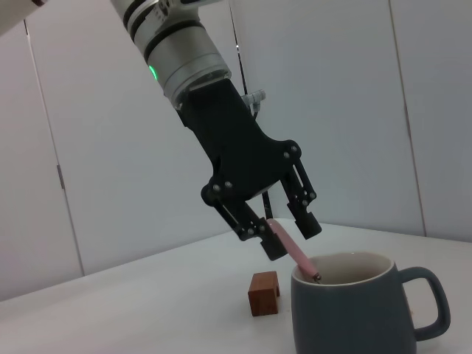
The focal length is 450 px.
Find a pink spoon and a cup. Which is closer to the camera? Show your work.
Pink spoon: pixel (307, 267), depth ≈ 36.4 cm
Cup: pixel (355, 313), depth ≈ 31.6 cm
Depths: 31.6 < 36.4
Closer: cup
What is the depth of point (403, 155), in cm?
70.9
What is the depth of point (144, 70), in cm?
91.3
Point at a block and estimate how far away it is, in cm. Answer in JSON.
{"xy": [264, 291], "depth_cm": 50.5}
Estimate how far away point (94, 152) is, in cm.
87.4
